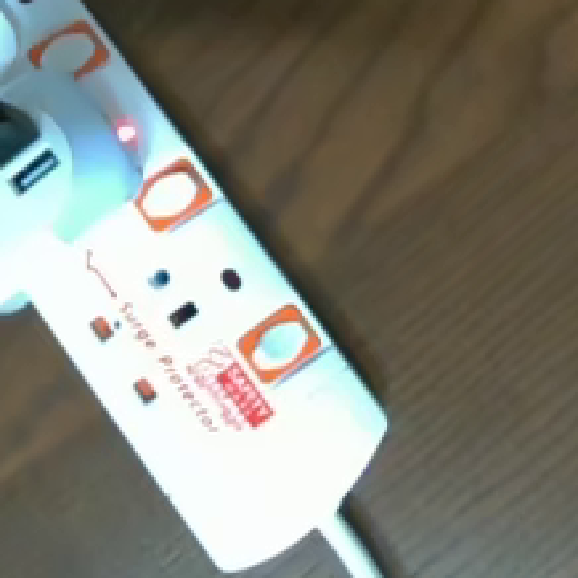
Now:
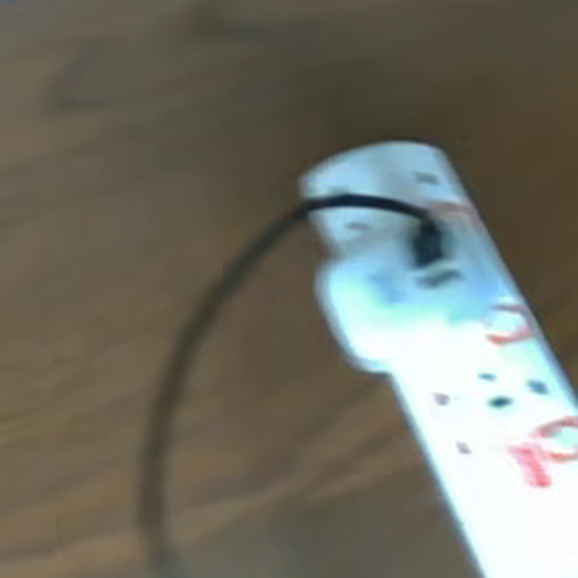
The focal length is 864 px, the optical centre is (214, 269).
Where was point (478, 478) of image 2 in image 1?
[171, 431]
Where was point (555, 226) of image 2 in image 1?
[233, 15]
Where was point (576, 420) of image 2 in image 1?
[290, 311]
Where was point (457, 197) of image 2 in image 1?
[71, 11]
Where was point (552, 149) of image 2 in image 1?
out of view
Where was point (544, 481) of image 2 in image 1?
[259, 414]
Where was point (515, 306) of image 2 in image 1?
[181, 162]
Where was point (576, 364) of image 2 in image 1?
[290, 215]
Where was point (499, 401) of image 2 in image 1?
[181, 313]
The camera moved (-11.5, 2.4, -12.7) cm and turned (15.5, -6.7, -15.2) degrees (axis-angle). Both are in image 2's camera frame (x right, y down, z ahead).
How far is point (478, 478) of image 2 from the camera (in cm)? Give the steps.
Match in image 1: (171, 431)
Lens distortion: small
Without the rotation = (171, 431) rotated by (-15.5, 6.7, 15.2) degrees = (195, 684)
Parallax in x = 195 - 478 = -283 px
Pixels from centre = 195 - 214 = -19 px
Depth = (focal length × move right - pixels from centre × move ahead) / parallax = (864 × (-11.5) - (-19) × (-12.7)) / (-283) = (-9936 - 241.3) / (-283) = -10177.3 / (-283) = 36.0 cm
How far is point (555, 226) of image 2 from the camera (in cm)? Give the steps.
Match in image 1: (233, 15)
Lens distortion: small
Without the rotation = (233, 15) rotated by (-15.5, 6.7, 15.2) degrees = (366, 278)
Parallax in x = 366 - 555 = -189 px
Pixels from centre = 366 - 214 = 152 px
Depth = (focal length × move right - pixels from centre × move ahead) / parallax = (864 × (-11.5) - 152 × (-12.7)) / (-189) = (-9936 - (-1930.4)) / (-189) = -8005.6 / (-189) = 42.4 cm
